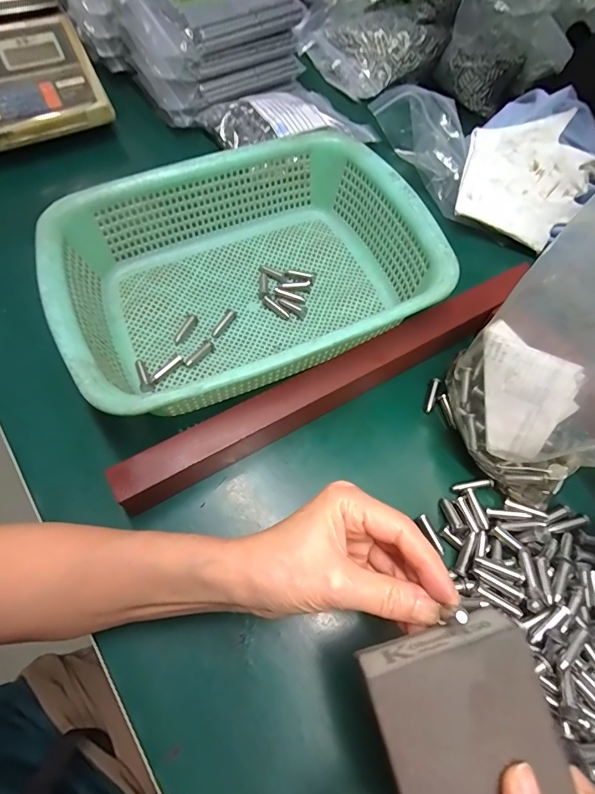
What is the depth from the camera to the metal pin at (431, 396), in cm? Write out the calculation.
Edge pixels: (436, 377), (426, 414)
Actual span across the view ≈ 3.2 cm
Apparent span = √((436 − 426)² + (414 − 377)²) = 38 px
Focal length ≈ 400 px
Depth = focal length × actual span ÷ apparent span = 400 × 3.2 ÷ 38 = 33.7 cm
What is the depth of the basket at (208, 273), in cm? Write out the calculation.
Edge pixels: (53, 337), (430, 211)
Actual span across the view ≈ 34.0 cm
Apparent span = √((430 − 53)² + (337 − 211)²) = 397 px
Depth = focal length × actual span ÷ apparent span = 400 × 34.0 ÷ 397 = 34.3 cm
